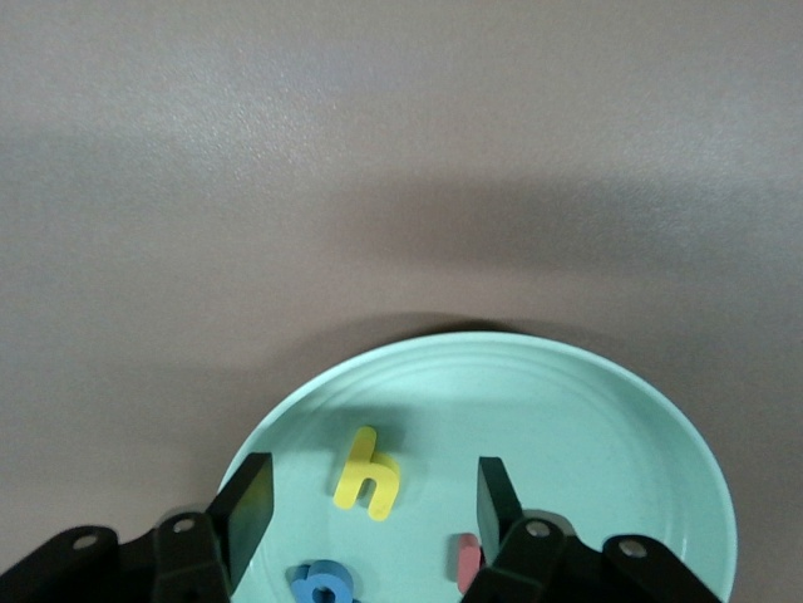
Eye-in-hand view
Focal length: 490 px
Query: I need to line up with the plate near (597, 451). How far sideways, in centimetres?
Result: right 8.7 centimetres
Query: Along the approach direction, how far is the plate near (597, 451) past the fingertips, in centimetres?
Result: roughly 2.9 centimetres
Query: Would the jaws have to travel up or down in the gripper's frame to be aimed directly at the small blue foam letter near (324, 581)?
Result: down
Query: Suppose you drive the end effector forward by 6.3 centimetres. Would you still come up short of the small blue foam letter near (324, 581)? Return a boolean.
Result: false
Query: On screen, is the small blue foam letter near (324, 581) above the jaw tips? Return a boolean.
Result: false
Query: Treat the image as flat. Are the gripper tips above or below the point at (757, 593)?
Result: above
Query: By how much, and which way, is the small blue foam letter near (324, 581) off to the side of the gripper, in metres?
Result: left 0.024 metres
